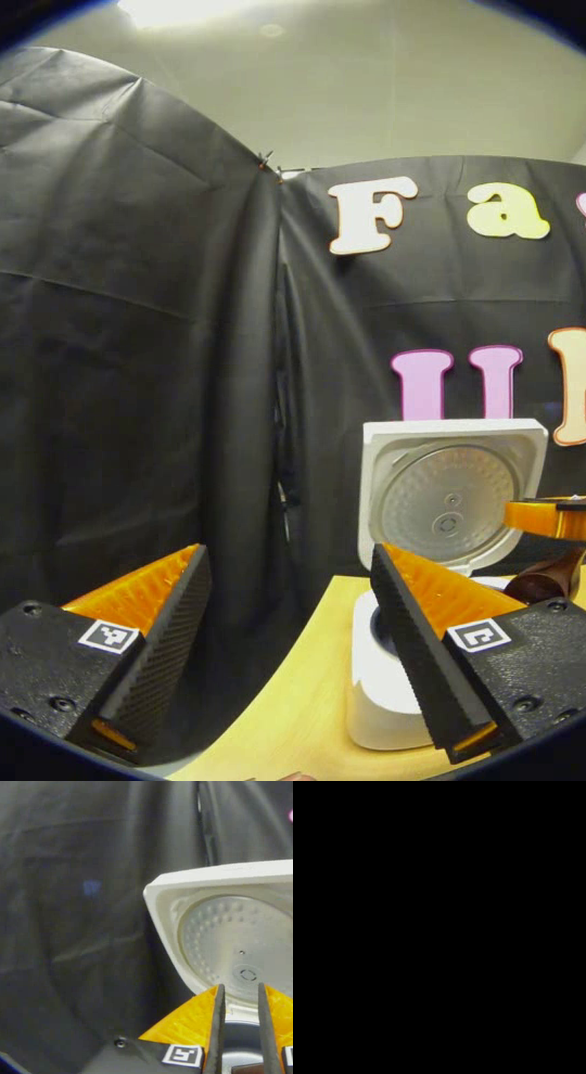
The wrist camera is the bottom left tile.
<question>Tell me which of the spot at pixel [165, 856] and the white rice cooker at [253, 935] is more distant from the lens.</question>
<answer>the spot at pixel [165, 856]</answer>
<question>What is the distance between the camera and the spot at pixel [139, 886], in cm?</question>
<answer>76.2 centimeters</answer>
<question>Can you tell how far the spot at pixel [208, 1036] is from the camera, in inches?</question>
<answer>3.4 inches</answer>
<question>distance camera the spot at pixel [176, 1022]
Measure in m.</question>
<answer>0.105 meters</answer>
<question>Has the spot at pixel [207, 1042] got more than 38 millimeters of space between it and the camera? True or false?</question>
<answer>true</answer>
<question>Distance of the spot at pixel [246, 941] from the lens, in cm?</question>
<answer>21.9 centimeters</answer>
